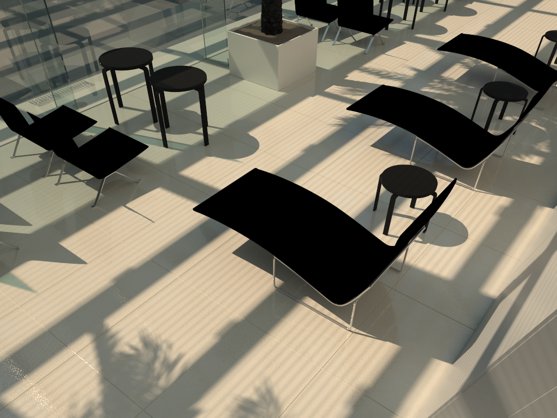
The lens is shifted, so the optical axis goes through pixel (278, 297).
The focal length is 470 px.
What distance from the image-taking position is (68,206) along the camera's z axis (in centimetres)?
520

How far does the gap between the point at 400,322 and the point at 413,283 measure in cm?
52

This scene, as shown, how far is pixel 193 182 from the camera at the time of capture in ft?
18.2

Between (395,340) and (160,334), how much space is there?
1.97m

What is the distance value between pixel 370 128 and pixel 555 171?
2362mm

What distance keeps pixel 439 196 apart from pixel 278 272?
1.67 m

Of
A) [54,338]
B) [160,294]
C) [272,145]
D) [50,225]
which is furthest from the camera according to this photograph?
[272,145]

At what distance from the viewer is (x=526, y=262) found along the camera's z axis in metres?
4.10

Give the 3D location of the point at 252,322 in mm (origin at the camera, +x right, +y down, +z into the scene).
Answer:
(-223, 217, 4090)

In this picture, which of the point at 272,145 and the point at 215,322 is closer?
the point at 215,322

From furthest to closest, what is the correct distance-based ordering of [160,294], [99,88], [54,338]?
[99,88], [160,294], [54,338]

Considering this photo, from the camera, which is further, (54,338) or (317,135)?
(317,135)

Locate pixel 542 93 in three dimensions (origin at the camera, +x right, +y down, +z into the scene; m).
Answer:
(2.75, -2.12, 4.94)

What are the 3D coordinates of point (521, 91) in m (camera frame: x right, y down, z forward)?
(3.14, -2.66, 6.13)

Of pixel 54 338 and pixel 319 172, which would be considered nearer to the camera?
pixel 54 338

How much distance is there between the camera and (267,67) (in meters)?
7.10

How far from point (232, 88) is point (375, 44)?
10.3ft

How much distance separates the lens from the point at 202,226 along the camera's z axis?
16.4 feet

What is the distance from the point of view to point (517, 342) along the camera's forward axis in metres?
2.31

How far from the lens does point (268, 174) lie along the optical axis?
4.85 metres

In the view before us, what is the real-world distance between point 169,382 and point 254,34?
19.3 feet

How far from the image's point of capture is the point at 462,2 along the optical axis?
34.2 feet

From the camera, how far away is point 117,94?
667 centimetres
